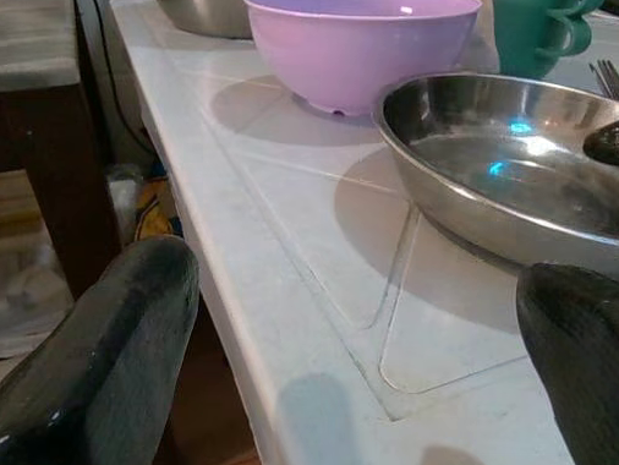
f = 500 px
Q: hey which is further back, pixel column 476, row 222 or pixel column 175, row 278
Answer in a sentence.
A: Comparing pixel column 476, row 222 with pixel column 175, row 278, the object at greater depth is pixel column 476, row 222.
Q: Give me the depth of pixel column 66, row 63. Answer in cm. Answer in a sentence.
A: In camera coordinates, pixel column 66, row 63 has a depth of 40.3cm.
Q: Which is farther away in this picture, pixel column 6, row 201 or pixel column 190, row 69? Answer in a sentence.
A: Of the pair pixel column 6, row 201 and pixel column 190, row 69, the one farther out is pixel column 6, row 201.
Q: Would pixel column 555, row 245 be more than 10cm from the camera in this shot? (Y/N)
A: Y.
